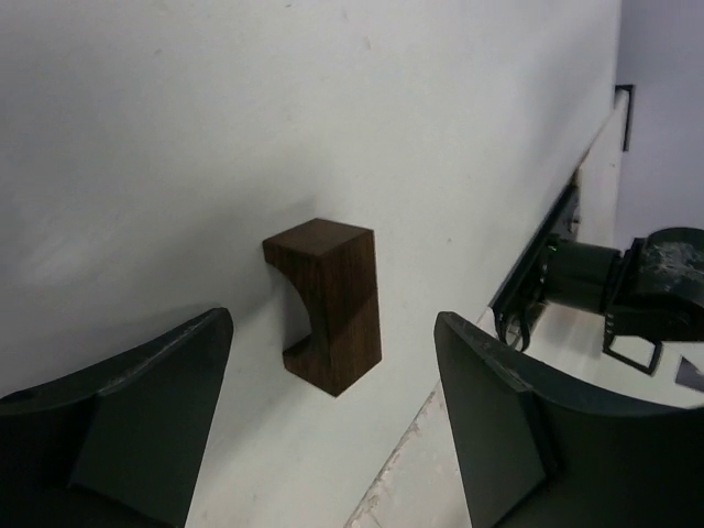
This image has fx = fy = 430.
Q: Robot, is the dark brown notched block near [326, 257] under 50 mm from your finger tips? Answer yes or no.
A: Yes.
